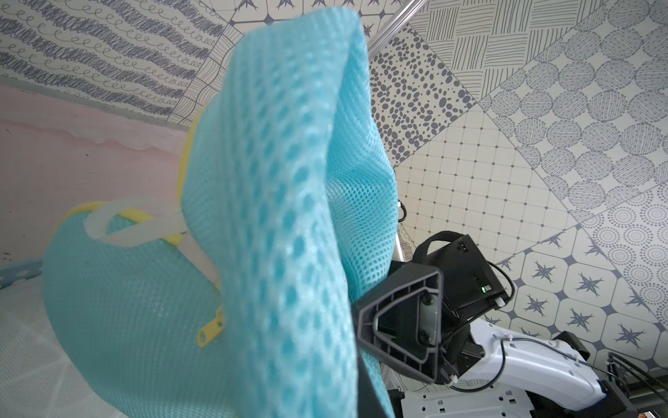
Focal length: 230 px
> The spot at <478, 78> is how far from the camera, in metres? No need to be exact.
0.62 metres.
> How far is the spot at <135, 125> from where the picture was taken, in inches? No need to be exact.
20 inches.
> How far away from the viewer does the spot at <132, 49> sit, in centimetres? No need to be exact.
43 centimetres.
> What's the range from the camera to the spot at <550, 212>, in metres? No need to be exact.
0.55 metres.
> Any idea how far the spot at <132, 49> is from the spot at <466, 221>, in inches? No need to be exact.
33 inches.
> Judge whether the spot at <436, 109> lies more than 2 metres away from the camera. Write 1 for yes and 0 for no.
0
